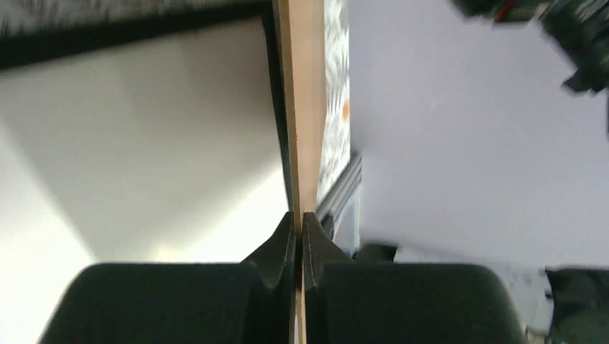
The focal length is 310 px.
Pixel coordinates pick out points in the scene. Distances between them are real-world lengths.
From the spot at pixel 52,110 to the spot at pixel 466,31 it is 59.5 centimetres.
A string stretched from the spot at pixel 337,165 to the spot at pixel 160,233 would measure 41.4 centimetres.
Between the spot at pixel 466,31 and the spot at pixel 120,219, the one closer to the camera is the spot at pixel 120,219.
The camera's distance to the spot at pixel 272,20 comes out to 32.8 centimetres.
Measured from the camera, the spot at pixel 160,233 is 24.4 centimetres away.
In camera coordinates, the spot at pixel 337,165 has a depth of 61.2 centimetres.
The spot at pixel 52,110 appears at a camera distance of 16.3 centimetres.
